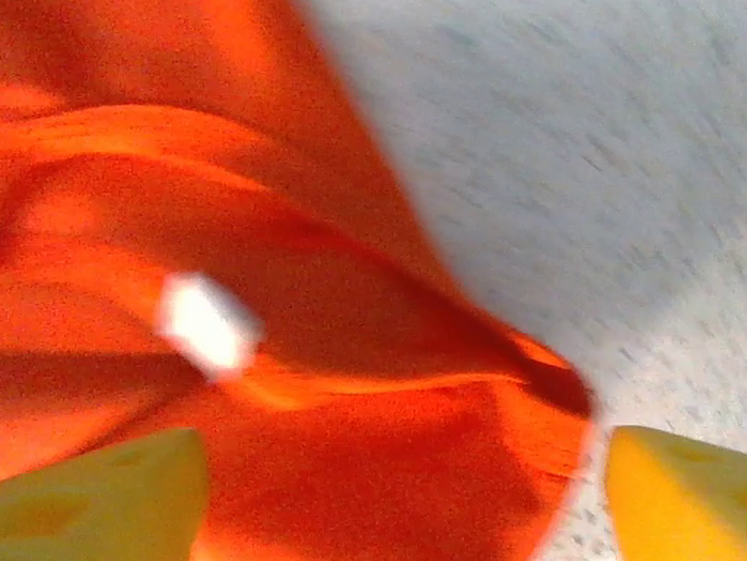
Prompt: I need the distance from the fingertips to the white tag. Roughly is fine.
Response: 6 cm

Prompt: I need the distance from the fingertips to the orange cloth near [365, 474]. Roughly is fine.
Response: 5 cm

